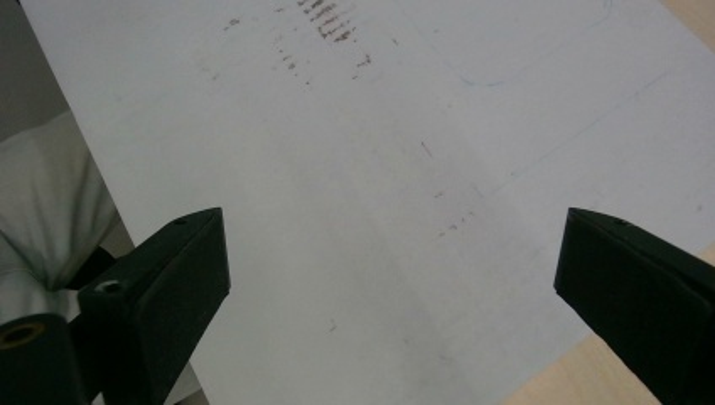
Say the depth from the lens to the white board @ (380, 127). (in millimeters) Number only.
309

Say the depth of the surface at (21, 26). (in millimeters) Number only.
1146

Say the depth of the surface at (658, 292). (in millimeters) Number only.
66

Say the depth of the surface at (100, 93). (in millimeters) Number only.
323

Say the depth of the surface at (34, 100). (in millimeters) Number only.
1075

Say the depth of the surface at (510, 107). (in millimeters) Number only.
312

